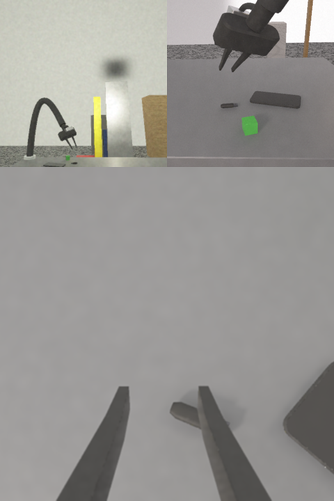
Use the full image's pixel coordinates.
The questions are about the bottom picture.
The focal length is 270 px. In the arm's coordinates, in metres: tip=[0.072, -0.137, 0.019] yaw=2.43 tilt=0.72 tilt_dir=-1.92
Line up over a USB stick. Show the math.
USB stick: pixel (186, 414)
Spot straight below the gripper: (202, 405)
Offset right in the image: about -0.011 m
Offset up in the image: about -0.007 m
Image right, in the arm's axes = (cos(yaw), sin(yaw)) = (cos(2.43), sin(2.43)) = (-0.757, 0.653)
Image up, in the arm's axes = (-sin(yaw), cos(yaw)) = (-0.653, -0.757)
Move = offset right * image right + offset up * image up = -0.011 * (-0.757, 0.653) + (-0.007) * (-0.653, -0.757) = (0.013, -0.002) m
Goal = tip + move = (0.072, -0.137) + (0.013, -0.002) = (0.085, -0.139) m
Distance to move = sqrt(0.013^2 + (-0.002)^2) = 0.013 m
Lined up before the move (within 0.02 m)? 0.013 < 0.02, so yes
